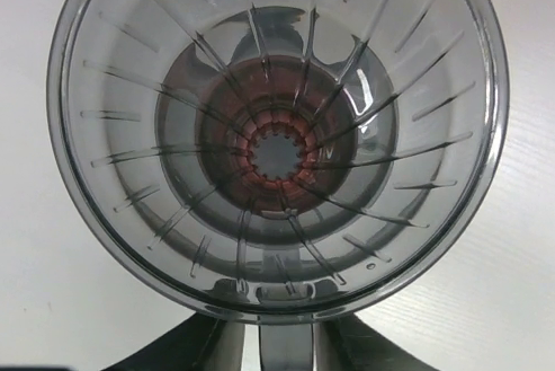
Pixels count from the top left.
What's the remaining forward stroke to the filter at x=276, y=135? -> Looks like 5.5 centimeters.
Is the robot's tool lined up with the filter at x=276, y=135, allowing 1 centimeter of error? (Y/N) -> N
